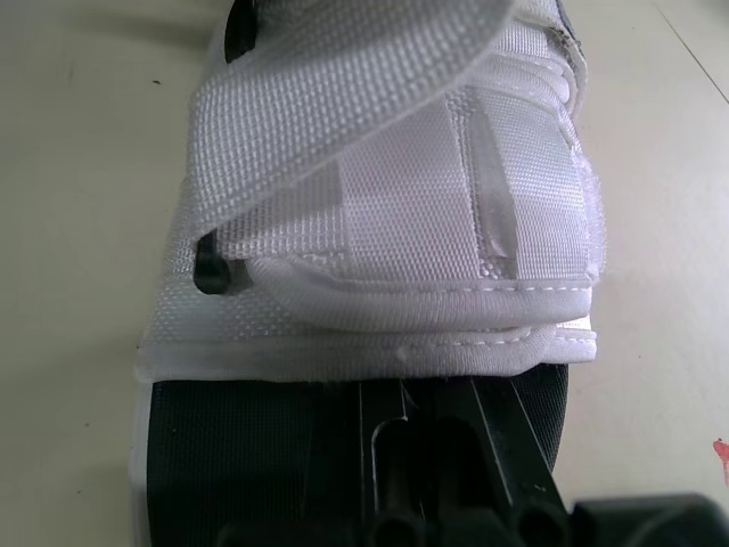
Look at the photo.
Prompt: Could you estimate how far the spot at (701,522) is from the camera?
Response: 47 millimetres.

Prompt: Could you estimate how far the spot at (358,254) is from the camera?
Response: 67 millimetres.

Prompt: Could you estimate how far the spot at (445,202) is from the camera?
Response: 71 millimetres.

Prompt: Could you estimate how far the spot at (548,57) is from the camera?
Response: 99 millimetres.

